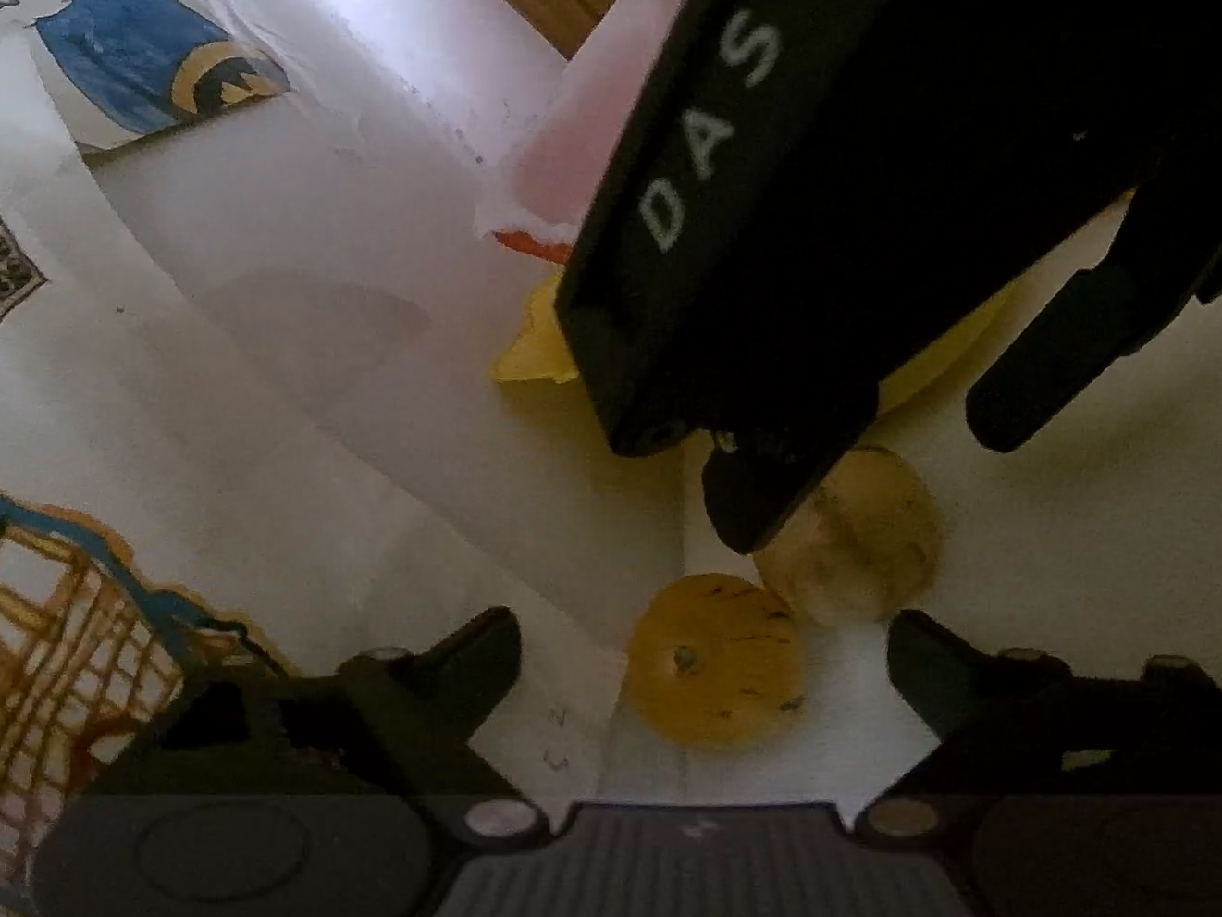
grip width for the tan round fruit seen at (713, 648) = 45 mm
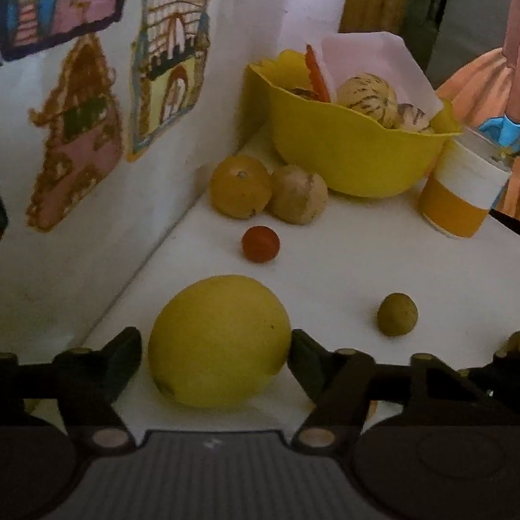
grip width for the yellow-brown fruit seen at (240, 183) = 45 mm
